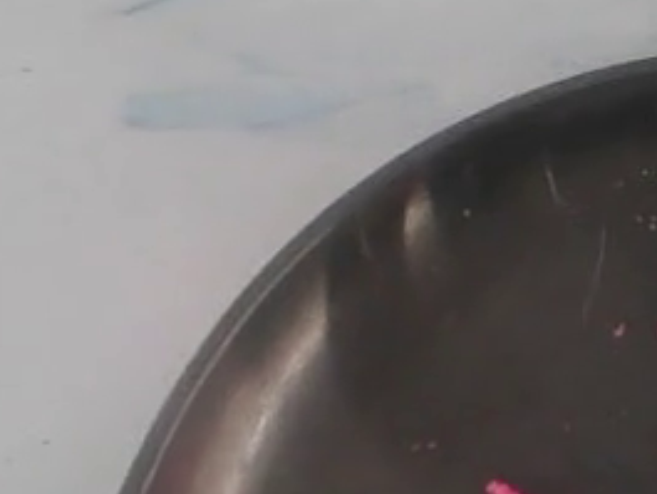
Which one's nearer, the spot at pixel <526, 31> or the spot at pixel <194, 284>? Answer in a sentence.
The spot at pixel <194, 284> is nearer.
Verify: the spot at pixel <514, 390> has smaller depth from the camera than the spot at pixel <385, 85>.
Yes.
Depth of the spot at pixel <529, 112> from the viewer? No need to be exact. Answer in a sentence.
The depth is 23 cm.
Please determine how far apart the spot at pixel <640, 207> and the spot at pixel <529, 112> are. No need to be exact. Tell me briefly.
Best guess: 3 cm.
